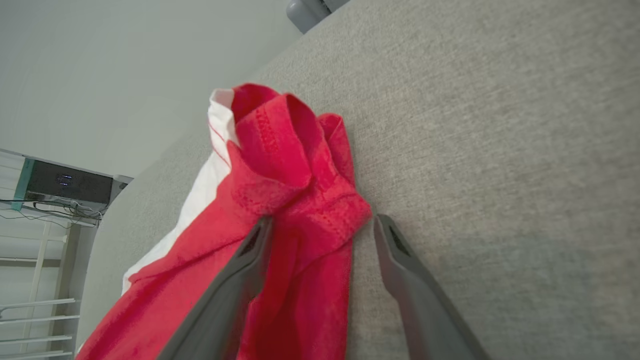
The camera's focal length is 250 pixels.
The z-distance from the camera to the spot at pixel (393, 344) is 9.4 centimeters.
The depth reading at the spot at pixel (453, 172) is 9.6 centimeters.
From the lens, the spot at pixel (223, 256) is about 12.9 centimeters away.
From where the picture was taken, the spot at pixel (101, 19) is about 44.4 centimeters away.
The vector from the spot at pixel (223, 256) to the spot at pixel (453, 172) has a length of 11.6 centimeters.
